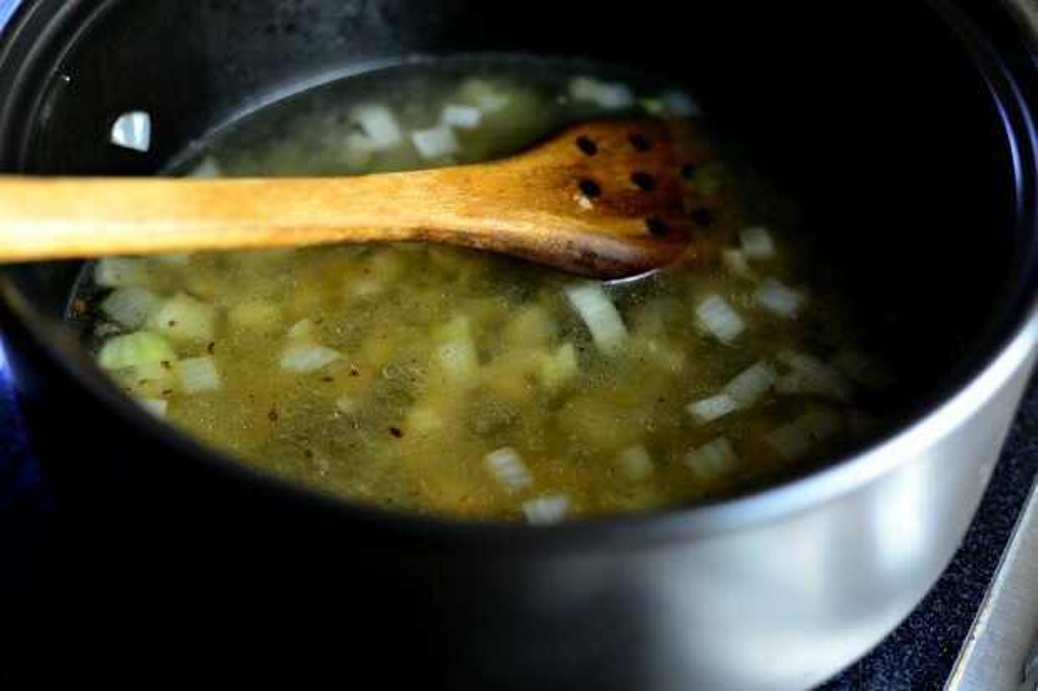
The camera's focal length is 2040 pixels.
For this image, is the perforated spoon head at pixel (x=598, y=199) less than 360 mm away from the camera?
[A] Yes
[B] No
B
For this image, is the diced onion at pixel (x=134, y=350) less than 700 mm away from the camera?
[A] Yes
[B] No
A
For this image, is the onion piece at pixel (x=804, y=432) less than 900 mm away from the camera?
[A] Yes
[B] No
A
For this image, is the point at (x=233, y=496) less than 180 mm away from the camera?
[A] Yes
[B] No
B
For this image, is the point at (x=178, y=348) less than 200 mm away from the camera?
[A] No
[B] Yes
A
